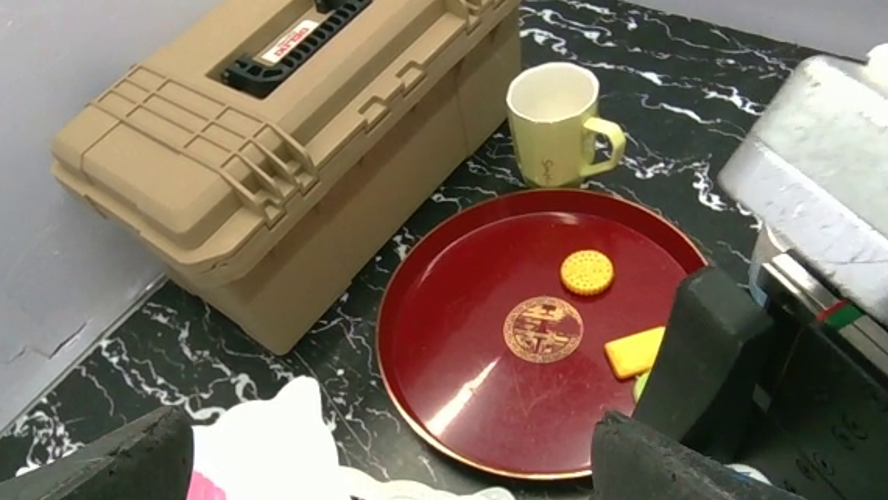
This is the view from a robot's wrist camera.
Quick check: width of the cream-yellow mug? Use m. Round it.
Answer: ~0.08 meters
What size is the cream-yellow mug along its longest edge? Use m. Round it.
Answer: ~0.11 meters
